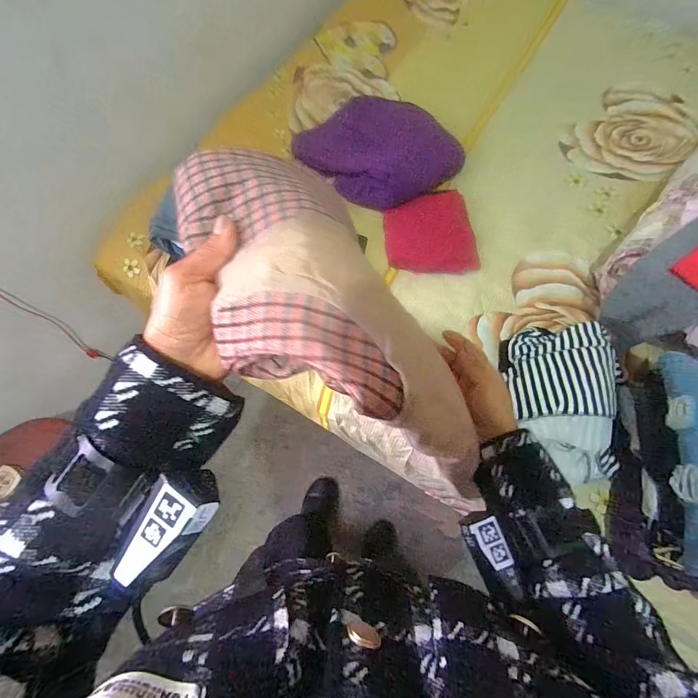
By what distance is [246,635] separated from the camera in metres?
0.19

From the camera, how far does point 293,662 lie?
0.18m

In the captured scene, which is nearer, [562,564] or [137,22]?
[562,564]

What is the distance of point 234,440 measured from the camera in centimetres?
116.2

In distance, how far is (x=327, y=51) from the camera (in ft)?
3.31

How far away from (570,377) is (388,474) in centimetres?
71.4

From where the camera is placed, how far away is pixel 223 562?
1013mm

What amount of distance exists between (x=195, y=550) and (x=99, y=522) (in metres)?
0.98

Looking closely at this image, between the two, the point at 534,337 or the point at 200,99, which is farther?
the point at 200,99

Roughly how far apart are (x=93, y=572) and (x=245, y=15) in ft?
3.41

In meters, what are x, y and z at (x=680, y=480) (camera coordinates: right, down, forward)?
(0.400, 0.159, 0.426)

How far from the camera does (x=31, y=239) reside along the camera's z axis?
0.72 m

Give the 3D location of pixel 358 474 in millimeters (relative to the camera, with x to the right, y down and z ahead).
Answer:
(30, 410, 1157)

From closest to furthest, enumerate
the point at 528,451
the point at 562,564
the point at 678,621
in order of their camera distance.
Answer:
1. the point at 562,564
2. the point at 528,451
3. the point at 678,621

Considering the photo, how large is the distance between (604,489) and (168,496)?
2.137 ft

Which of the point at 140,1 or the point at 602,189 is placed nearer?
the point at 140,1

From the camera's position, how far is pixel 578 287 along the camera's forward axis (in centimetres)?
69.9

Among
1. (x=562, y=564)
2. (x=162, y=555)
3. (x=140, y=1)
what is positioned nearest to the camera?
(x=162, y=555)

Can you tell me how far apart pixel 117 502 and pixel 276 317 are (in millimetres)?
145

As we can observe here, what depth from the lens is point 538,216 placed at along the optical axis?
0.79 metres

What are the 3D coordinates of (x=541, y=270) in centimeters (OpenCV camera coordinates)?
(39.6, -16.1, 72.7)

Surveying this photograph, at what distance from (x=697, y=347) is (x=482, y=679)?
593mm

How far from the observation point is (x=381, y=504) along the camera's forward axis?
3.585ft
